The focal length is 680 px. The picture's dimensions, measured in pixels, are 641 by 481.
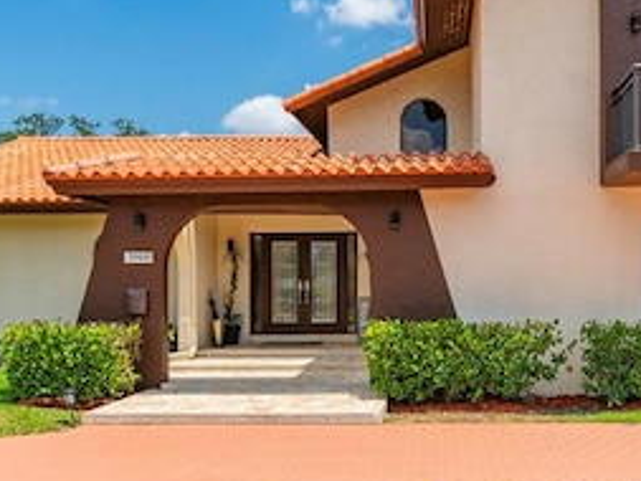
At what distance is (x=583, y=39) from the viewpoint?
10.4 metres

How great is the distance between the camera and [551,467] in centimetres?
717

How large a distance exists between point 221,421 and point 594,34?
820 centimetres

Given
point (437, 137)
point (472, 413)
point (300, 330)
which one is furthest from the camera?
point (300, 330)

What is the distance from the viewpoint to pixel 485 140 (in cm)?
1076

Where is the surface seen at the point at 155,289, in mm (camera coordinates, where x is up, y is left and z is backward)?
(-811, 2626, -11906)

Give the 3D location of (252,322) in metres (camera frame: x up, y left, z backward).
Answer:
(-2.27, 1.75, -19.51)

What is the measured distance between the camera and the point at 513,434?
342 inches

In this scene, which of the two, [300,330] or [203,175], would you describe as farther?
[300,330]

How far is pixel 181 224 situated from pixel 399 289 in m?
3.76

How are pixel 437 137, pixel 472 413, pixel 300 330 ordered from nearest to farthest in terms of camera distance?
1. pixel 472 413
2. pixel 437 137
3. pixel 300 330

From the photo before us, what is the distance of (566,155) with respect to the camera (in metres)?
10.5

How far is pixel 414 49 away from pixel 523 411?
6.99 m

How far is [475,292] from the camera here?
424 inches

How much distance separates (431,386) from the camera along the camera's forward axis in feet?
33.6

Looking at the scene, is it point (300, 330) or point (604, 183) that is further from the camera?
point (300, 330)

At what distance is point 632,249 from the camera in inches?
406

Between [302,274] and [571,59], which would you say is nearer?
[571,59]

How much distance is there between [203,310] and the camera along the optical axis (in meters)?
18.1

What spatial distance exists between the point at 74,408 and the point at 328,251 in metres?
9.61

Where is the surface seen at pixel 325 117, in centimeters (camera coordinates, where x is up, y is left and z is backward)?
(260, -20, -1447)

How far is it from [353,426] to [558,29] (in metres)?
6.91

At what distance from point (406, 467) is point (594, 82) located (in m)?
6.76
